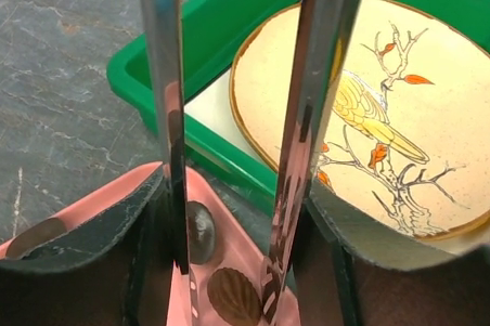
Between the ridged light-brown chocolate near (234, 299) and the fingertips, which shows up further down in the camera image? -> the ridged light-brown chocolate near (234, 299)
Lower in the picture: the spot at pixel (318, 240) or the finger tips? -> the spot at pixel (318, 240)
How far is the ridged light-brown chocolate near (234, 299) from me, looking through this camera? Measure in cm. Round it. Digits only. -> 23
